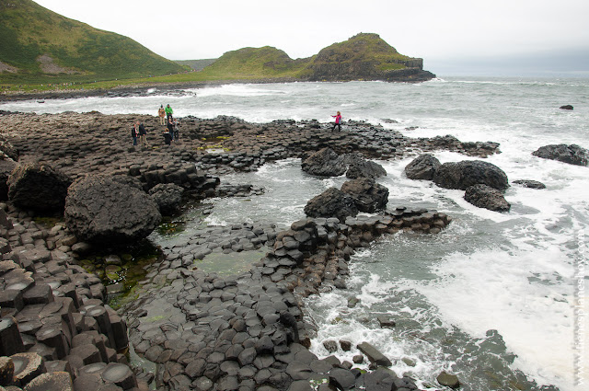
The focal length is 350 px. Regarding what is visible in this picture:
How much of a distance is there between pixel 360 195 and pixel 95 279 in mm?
9761

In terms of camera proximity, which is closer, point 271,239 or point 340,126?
point 271,239

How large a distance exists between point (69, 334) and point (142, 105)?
172 feet

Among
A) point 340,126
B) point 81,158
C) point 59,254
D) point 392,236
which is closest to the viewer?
point 59,254

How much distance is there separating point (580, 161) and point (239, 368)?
23858 millimetres

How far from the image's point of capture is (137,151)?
1972 centimetres

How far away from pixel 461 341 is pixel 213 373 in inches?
197

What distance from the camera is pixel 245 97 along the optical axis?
65250mm

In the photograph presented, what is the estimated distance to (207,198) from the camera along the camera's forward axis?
51.8ft

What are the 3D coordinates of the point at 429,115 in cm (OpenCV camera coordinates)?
(1566, -930, 4012)

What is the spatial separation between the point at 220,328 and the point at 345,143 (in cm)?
2002

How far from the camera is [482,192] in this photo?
14805 mm

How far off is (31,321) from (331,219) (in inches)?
338

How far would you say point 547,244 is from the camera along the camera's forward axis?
11438 mm

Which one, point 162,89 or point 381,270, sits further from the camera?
point 162,89

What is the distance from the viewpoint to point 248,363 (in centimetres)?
599

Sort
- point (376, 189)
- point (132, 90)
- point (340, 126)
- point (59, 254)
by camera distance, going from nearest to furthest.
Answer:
point (59, 254)
point (376, 189)
point (340, 126)
point (132, 90)

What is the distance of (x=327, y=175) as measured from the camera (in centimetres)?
1909

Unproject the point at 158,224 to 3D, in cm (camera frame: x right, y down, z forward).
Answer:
(-458, 96, 1165)

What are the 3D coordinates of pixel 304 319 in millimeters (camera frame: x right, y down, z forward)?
(214, 2757, 7668)

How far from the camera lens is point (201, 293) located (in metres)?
8.35

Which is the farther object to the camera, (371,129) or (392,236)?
(371,129)

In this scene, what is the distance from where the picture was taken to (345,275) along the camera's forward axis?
9.59 m
